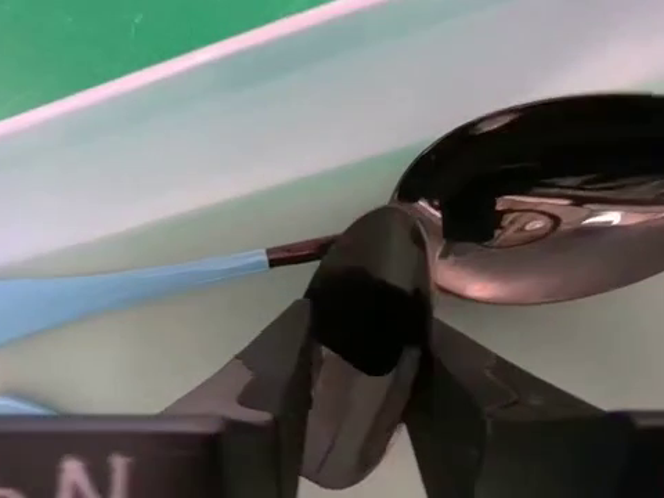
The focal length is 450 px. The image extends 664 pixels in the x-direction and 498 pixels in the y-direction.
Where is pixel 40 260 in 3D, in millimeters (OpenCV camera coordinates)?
(-83, 3, 125)

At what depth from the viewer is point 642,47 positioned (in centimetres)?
10.3

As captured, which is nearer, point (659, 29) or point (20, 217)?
point (659, 29)

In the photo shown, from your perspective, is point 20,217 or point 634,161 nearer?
point 634,161

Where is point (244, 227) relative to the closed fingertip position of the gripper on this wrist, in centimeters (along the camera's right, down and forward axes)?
(-2.9, -2.4, 0.6)

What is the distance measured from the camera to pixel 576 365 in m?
0.10

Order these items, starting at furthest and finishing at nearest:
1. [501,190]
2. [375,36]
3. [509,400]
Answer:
[375,36]
[501,190]
[509,400]

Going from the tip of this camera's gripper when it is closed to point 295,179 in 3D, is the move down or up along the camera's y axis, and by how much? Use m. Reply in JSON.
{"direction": "up", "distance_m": 0.036}

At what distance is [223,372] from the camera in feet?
0.23

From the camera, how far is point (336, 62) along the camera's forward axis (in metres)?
0.11

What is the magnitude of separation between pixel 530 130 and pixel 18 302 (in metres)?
0.13

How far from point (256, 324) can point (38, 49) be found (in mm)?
100

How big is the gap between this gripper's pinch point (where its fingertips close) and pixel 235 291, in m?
0.03

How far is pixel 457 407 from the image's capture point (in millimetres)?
71

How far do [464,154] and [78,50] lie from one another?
10.9 centimetres

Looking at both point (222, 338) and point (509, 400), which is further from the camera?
point (222, 338)

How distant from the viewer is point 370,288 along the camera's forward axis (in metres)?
0.09

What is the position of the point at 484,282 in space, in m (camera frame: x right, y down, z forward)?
(0.030, 0.007, 0.091)

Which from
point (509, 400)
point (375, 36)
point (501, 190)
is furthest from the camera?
point (375, 36)

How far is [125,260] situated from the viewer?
12.0 centimetres

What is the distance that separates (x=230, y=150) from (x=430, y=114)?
0.168 feet

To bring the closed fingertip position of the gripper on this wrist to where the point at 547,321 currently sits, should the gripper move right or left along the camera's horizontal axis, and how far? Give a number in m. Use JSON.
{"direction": "right", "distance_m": 0.041}

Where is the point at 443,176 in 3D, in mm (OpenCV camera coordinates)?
(22, -14, 89)

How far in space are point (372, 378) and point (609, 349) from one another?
0.06 m

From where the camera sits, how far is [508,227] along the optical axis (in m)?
0.09

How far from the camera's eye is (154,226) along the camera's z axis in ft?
0.39
